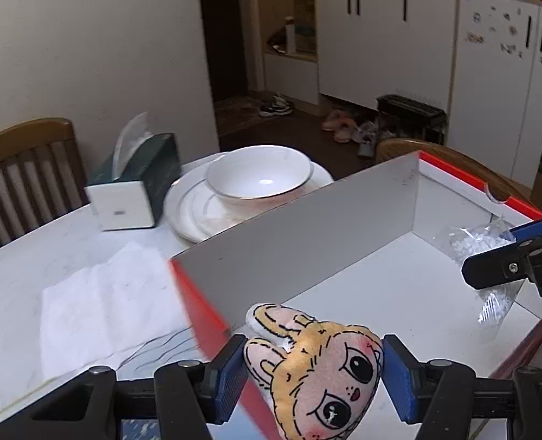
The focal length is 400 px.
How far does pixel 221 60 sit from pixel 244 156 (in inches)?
110.19

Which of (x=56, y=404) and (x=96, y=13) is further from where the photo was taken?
(x=96, y=13)

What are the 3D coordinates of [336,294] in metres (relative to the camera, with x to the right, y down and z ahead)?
(0.064, 0.073, 0.392)

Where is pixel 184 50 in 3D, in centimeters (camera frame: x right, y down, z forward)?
(-28.9, -54.7, 121.5)

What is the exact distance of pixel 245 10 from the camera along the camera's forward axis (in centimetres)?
283.0

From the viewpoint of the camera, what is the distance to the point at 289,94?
9.686 feet

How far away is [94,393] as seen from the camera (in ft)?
0.275

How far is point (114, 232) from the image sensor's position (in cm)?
52.6

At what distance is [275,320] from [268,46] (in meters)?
3.101

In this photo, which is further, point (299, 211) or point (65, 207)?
point (65, 207)

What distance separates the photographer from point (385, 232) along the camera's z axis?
1.423 feet

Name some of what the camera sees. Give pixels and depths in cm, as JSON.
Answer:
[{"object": "paper napkin", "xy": [102, 298], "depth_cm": 41.6}, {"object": "bag", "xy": [476, 238], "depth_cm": 21.8}]

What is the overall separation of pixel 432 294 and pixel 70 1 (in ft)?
3.771

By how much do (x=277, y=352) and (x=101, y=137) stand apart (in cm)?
120.8

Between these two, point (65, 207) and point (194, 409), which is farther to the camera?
point (65, 207)

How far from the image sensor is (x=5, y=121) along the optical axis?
3.132 ft

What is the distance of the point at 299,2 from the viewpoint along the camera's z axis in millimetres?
2508

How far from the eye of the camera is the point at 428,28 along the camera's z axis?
1.771 meters
